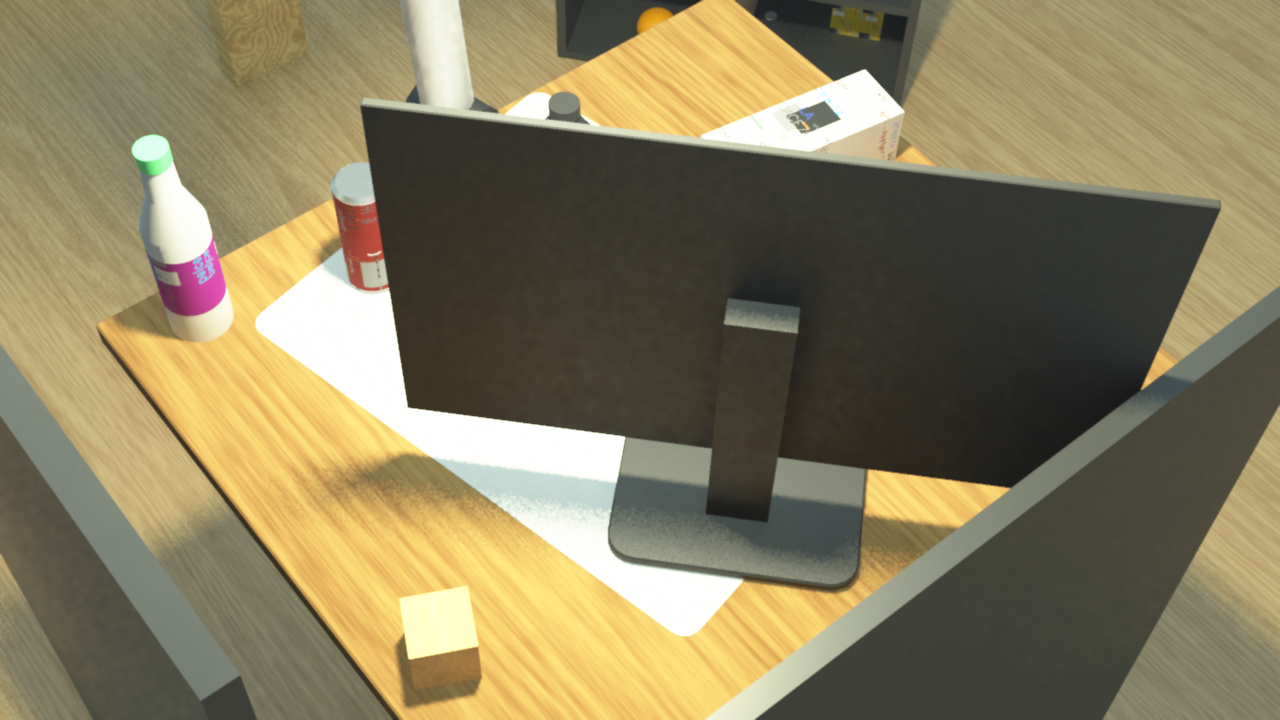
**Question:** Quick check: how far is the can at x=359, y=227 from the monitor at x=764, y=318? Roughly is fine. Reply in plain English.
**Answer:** Estimated: 0.5 m.

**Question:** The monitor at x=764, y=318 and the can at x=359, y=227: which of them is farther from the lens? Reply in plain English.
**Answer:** The can is further.

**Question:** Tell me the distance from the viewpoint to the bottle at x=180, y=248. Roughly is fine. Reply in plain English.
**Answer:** Roughly 1.5 m.

